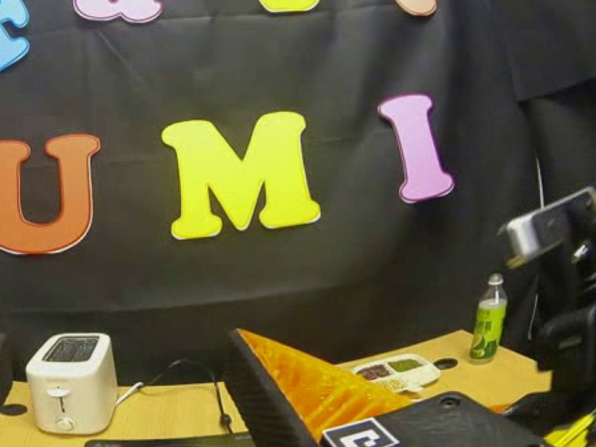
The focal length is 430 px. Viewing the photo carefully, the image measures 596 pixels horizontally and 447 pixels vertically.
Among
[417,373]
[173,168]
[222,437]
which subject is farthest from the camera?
[173,168]

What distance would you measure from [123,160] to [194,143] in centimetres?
17.0

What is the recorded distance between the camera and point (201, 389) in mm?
811

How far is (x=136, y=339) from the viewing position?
84.7 centimetres

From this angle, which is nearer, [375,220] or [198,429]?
[198,429]

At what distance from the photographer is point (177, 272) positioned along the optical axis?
0.891 metres

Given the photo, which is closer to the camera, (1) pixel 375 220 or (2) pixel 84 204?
(2) pixel 84 204

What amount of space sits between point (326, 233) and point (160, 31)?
0.678 meters

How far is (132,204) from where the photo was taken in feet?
2.847

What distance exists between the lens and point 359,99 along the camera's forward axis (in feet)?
3.375

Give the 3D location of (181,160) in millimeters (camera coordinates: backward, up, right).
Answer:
(-912, 160, -258)

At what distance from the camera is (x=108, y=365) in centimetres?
65.3

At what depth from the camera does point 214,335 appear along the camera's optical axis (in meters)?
0.902

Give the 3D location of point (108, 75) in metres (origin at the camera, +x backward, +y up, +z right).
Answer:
(-0.848, 0.389, -0.423)

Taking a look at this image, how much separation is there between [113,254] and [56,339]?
263mm

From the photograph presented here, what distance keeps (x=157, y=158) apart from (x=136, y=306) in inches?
14.79

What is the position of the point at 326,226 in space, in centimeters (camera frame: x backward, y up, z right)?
(-99.5, -1.0, 6.8)

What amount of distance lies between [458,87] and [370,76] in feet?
0.953

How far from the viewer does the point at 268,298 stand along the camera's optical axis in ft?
3.087

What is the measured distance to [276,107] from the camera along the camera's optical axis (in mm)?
986

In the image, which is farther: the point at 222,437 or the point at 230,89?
the point at 230,89

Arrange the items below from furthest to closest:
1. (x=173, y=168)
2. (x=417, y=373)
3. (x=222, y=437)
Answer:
(x=173, y=168) > (x=417, y=373) > (x=222, y=437)

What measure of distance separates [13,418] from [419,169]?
1.051 metres
